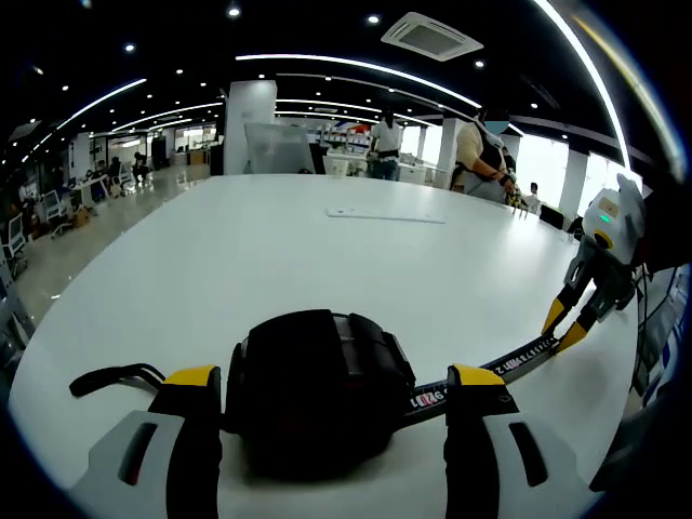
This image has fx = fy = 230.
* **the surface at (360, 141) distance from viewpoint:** 209.9 inches
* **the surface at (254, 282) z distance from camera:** 9.9 inches
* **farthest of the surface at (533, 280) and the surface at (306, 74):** the surface at (306, 74)
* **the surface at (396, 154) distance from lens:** 104.1 inches
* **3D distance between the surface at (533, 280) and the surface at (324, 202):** 20.5 inches
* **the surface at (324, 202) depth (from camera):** 22.7 inches
